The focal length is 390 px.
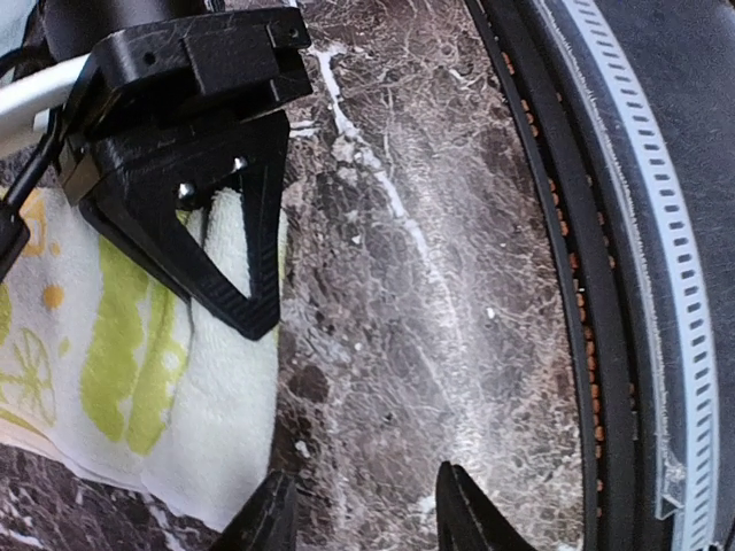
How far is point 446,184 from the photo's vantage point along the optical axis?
0.18 meters

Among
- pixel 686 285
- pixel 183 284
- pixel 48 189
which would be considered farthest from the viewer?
pixel 686 285

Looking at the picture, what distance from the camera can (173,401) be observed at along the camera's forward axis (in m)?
0.14

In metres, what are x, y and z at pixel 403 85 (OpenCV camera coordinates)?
(0.025, -0.102, 0.193)

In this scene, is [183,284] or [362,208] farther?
[362,208]

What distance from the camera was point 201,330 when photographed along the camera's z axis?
13.3 cm

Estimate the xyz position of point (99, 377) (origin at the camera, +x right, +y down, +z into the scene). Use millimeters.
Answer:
(-106, 41, 135)

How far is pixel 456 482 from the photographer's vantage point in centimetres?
7.8

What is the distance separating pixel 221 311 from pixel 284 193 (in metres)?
0.07

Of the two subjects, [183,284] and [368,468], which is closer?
[183,284]

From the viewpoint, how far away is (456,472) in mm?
83

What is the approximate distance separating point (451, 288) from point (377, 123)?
8.9cm

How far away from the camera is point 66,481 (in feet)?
0.47

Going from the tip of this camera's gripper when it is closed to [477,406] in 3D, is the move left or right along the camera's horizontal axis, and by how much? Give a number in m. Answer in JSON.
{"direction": "right", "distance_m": 0.052}

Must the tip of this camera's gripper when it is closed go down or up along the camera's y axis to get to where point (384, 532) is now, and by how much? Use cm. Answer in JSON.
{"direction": "down", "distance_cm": 6.3}

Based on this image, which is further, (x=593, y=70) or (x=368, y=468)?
(x=593, y=70)

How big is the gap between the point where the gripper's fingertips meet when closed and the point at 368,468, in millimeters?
74

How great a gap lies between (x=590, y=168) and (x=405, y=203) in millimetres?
119

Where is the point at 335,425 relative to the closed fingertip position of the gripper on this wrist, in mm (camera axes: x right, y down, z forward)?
(-12, 10, 70)

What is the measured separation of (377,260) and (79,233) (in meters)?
0.13

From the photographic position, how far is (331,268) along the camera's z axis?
6.82 inches

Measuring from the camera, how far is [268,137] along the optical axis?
0.12 m

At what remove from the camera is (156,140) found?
0.09 meters

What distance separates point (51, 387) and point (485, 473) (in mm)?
201

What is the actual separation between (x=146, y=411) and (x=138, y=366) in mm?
19

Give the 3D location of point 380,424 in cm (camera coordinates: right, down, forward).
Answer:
(1.0, 6.4, 16.4)

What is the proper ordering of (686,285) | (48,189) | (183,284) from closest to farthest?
(183,284) < (48,189) < (686,285)
